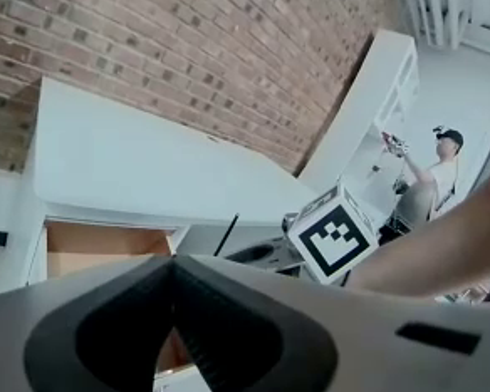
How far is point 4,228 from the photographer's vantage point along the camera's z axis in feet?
2.311

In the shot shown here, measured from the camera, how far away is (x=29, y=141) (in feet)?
1.996

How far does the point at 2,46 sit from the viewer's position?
0.390 metres

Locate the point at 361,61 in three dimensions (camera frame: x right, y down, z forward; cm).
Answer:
(82.9, -85.1, 155.7)

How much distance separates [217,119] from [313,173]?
3.340 ft

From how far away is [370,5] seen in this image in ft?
4.211

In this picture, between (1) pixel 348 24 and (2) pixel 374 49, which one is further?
(2) pixel 374 49

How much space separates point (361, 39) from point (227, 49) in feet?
3.502

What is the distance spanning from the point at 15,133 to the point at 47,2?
1.386 ft

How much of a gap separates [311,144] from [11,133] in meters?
1.672

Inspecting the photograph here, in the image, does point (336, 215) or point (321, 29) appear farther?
point (321, 29)

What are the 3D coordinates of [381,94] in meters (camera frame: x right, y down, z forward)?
(0.973, -0.642, 1.647)

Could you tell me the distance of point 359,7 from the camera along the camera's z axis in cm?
123.1

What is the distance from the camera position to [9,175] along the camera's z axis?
609mm

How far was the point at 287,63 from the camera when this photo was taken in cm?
112.4

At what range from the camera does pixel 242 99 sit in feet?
3.559

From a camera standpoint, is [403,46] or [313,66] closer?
[313,66]
